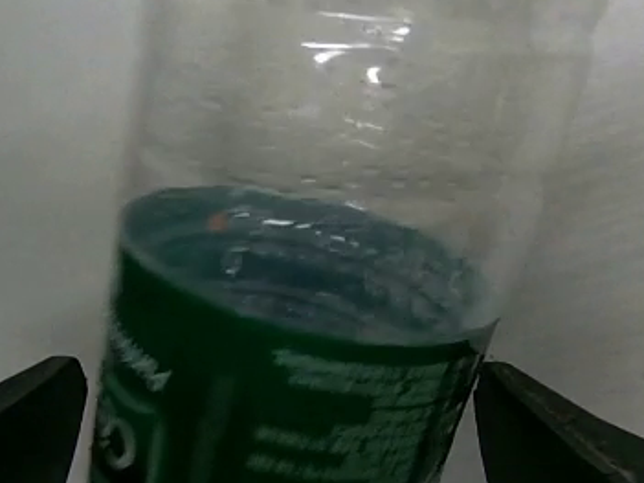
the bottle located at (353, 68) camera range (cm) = 14.0
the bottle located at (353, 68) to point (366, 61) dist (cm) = 0.3
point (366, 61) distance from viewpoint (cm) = 13.9
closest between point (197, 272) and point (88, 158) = point (197, 272)
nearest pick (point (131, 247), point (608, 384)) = point (131, 247)
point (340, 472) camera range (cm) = 10.8
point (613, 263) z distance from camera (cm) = 14.5
